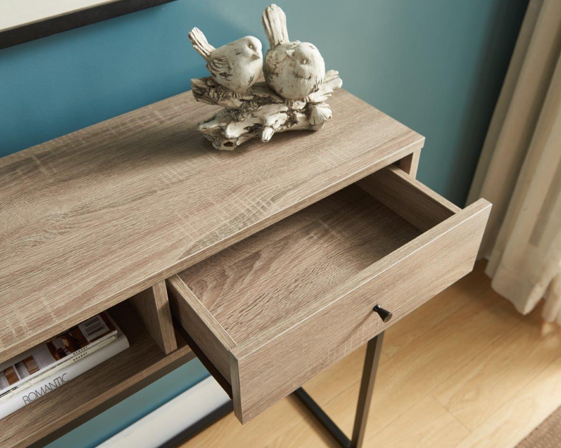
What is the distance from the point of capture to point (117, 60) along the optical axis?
0.95 m

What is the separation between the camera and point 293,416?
1.57m

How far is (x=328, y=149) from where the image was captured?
0.92m

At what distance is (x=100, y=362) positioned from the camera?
33.2 inches

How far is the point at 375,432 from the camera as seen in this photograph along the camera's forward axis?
5.00ft

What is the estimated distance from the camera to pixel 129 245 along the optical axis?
0.76 meters

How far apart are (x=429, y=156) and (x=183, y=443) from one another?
1.01m

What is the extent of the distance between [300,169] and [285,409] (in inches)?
35.7

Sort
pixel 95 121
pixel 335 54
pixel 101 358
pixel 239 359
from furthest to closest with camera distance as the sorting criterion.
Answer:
pixel 335 54 → pixel 95 121 → pixel 101 358 → pixel 239 359

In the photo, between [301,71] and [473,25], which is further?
[473,25]

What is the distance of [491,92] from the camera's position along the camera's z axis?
5.33 ft

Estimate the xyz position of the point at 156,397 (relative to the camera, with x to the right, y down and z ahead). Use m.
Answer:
(-0.31, 0.43, 1.48)

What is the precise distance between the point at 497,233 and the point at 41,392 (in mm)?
1496

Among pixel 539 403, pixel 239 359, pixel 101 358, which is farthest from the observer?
pixel 539 403

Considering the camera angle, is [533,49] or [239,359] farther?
[533,49]

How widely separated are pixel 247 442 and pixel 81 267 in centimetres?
95

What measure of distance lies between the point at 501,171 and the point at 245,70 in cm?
107

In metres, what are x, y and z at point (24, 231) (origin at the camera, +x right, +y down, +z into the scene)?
(-0.34, 0.01, 0.78)

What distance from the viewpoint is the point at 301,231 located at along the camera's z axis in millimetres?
986

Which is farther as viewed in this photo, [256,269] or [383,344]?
[383,344]

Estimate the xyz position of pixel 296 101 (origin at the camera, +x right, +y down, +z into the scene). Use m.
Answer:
(0.02, -0.18, 0.90)

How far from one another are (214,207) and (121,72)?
1.04 feet

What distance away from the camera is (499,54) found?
154 centimetres
